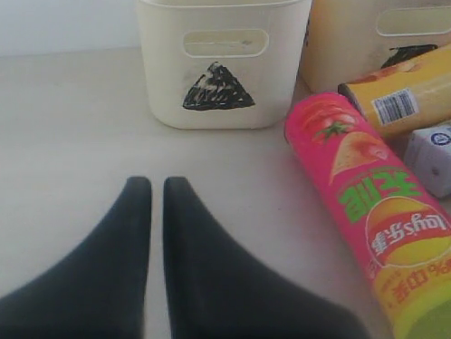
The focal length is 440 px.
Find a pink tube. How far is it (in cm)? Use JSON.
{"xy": [368, 198], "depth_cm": 30.5}
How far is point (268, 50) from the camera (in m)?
0.410
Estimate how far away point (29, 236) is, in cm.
36.7
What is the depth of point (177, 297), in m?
0.063
